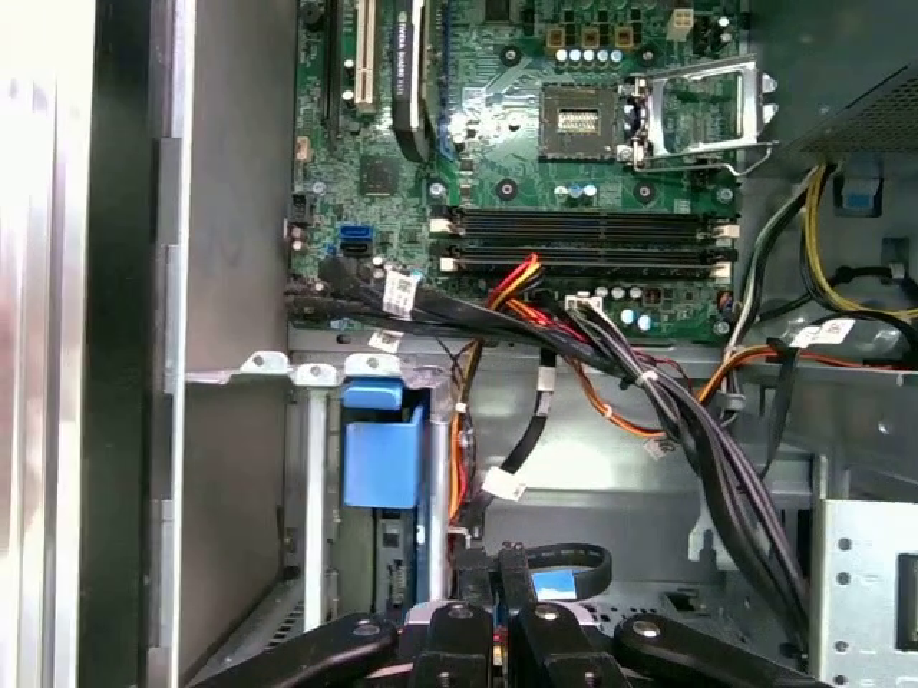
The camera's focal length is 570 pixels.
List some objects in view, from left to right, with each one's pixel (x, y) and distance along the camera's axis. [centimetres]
blue plastic latch: [376, 394], 17.2 cm
blue plastic latch: [382, 460], 17.6 cm
black RAM slot: [469, 260], 28.4 cm
black RAM slot: [489, 225], 30.6 cm
orange wire: [522, 273], 24.9 cm
green motherboard: [524, 103], 31.2 cm
metal CPU socket bracket: [644, 95], 30.4 cm
black cable bundle: [748, 523], 20.5 cm
orange wire: [752, 354], 28.1 cm
yellow wire: [812, 197], 28.8 cm
blue plastic latch: [854, 195], 31.2 cm

